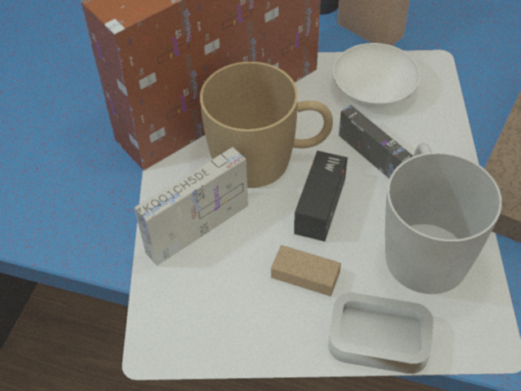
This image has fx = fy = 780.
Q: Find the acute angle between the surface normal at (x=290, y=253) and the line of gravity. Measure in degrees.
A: 0°
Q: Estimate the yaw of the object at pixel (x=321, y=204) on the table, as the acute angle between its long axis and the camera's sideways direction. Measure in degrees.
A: 72°
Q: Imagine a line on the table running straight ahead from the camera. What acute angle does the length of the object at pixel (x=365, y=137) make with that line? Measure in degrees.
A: 37°
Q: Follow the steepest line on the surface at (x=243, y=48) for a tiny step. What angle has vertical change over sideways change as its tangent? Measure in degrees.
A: 90°
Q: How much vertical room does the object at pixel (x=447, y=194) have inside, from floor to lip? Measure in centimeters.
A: 9.8 cm
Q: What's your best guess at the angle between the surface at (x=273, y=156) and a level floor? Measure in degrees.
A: 86°
